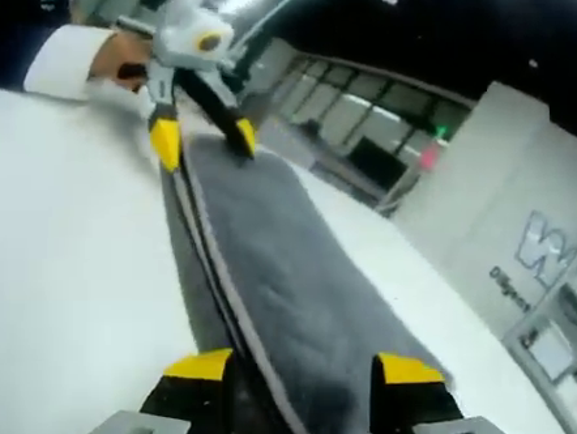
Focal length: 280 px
(1) Between the point at x=486, y=190 and the point at x=103, y=249, how far is it, in centimeters? A rough figure will do.
Solution: about 268 centimetres
(2) Out of the point at x=374, y=63 and the point at x=105, y=260, which is closer in?
Solution: the point at x=105, y=260
(3) The point at x=101, y=69 or the point at x=486, y=190, farther from camera?
Solution: the point at x=486, y=190
